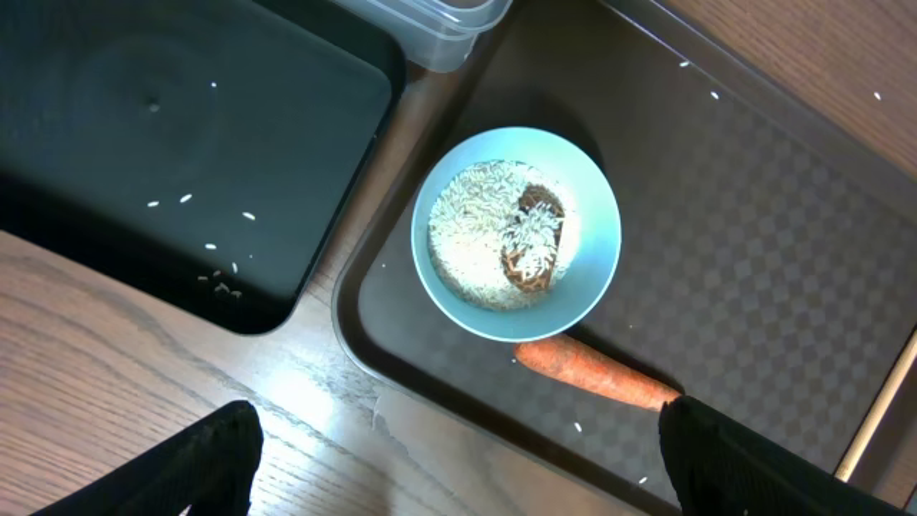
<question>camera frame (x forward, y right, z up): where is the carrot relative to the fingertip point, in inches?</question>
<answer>(7.5, 2.4, -1.1)</answer>
